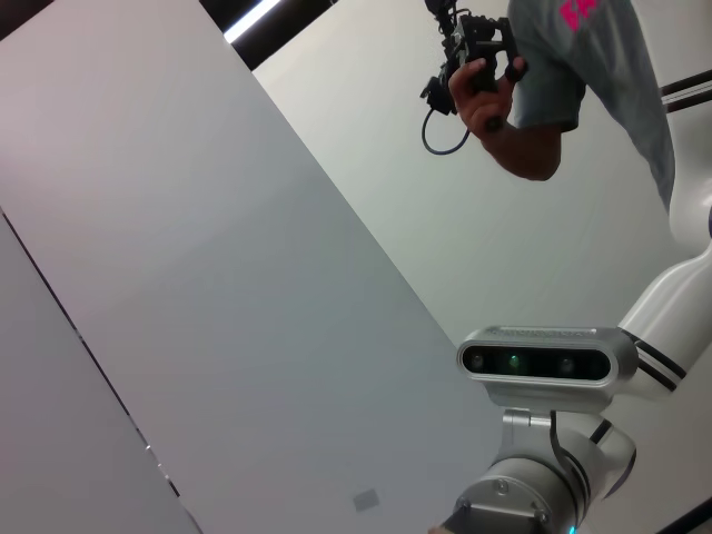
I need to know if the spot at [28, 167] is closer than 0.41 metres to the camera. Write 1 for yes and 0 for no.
0

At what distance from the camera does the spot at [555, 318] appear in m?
2.53 metres

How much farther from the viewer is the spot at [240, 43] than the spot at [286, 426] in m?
3.28 metres

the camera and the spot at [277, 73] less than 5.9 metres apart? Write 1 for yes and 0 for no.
1

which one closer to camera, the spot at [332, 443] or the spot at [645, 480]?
the spot at [332, 443]

